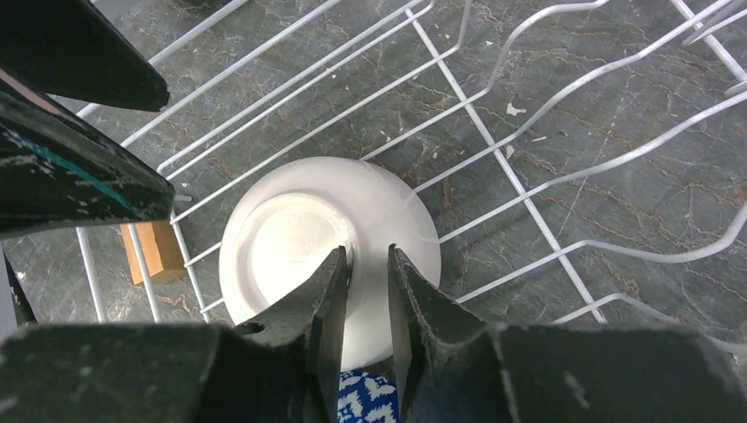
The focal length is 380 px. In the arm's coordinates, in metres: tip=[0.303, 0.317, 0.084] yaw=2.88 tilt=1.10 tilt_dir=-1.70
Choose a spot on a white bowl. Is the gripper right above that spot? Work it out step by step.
White bowl: at (325, 203)
Where the gripper would land: (371, 256)
Error right in the image ≈ -0.018 m
Error up in the image ≈ 0.022 m
Image right, in the arm's axes = (cos(yaw), sin(yaw)) = (cos(2.88), sin(2.88)) = (-0.966, 0.259)
Image up, in the arm's axes = (-sin(yaw), cos(yaw)) = (-0.259, -0.966)
Move = error right × image right + error up × image up = -0.018 × (-0.966, 0.259) + 0.022 × (-0.259, -0.966) = (0.012, -0.026) m
New position = tip + move = (0.303, 0.317) + (0.012, -0.026) = (0.315, 0.291) m
Distance to move = √(0.012² + (-0.026)²) = 0.029 m
Lined up (within 0.02 m)? 0.029 ≥ 0.02, so no
